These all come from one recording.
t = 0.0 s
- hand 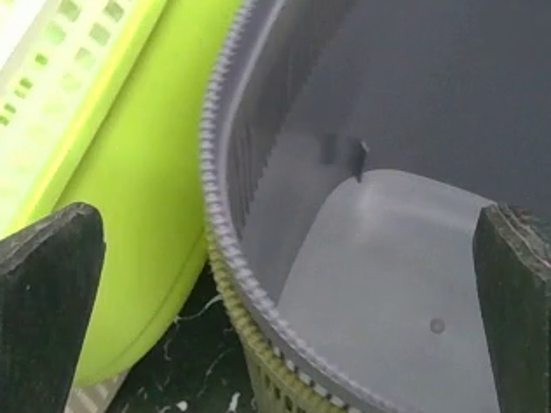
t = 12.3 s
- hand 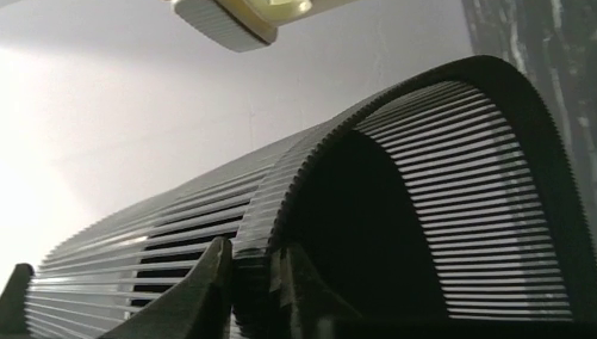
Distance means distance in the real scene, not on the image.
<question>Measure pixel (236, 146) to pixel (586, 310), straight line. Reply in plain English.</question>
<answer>Estimated: 0.608 m.</answer>
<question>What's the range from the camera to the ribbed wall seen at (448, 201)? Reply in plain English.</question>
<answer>Roughly 0.242 m.</answer>
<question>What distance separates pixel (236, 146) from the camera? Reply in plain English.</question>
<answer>I'd say 0.788 m.</answer>
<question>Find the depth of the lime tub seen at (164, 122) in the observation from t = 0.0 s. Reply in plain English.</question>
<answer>Roughly 0.259 m from the viewpoint.</answer>
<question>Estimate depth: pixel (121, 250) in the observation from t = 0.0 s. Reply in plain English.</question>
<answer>It's roughly 0.259 m from the lens.</answer>
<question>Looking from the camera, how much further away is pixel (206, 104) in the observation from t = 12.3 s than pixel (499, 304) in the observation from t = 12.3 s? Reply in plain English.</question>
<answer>Looks like 0.560 m.</answer>
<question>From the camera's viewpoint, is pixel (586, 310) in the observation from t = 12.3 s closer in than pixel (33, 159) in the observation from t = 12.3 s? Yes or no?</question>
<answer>Yes</answer>
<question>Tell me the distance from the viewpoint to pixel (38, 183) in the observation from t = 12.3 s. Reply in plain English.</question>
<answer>I'd say 0.878 m.</answer>
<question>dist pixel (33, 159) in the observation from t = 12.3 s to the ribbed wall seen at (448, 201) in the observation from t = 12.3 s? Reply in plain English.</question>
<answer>Around 0.832 m, point to point.</answer>
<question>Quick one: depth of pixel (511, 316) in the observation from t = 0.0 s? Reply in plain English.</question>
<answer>0.121 m from the camera.</answer>
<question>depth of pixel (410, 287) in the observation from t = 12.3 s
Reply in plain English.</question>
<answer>Maybe 0.250 m.</answer>
